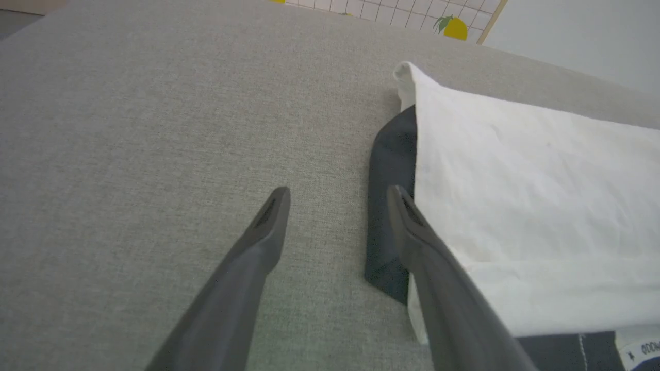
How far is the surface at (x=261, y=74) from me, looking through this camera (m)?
The z-distance from the camera to the surface at (x=261, y=74) is 0.232 meters.

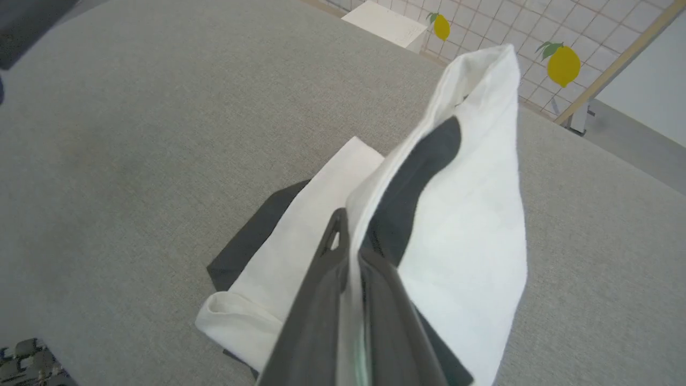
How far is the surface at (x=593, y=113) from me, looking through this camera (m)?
The z-distance from the camera to the surface at (x=593, y=113) is 0.715 meters.

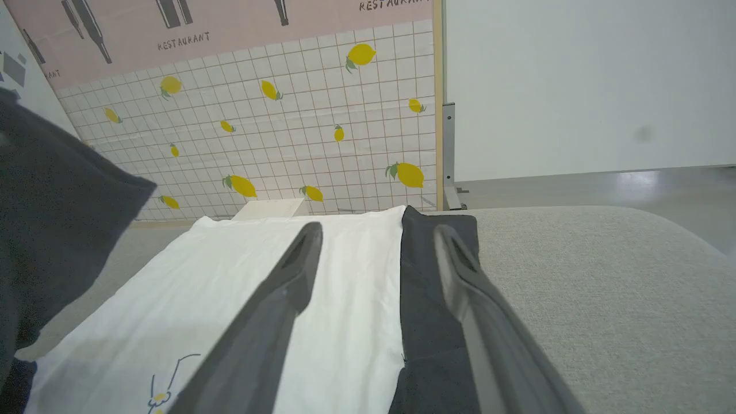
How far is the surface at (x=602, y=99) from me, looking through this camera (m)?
The z-distance from the camera to the surface at (x=602, y=99) is 0.873 meters.

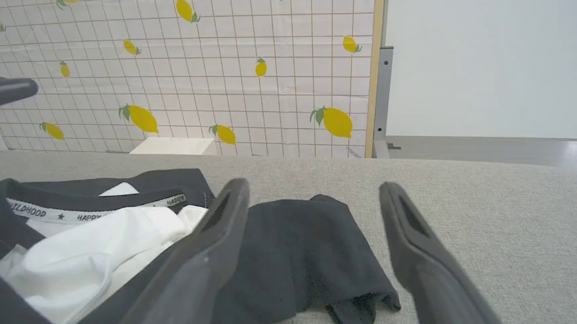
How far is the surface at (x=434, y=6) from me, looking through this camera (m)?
The z-distance from the camera to the surface at (x=434, y=6) is 0.887 meters.

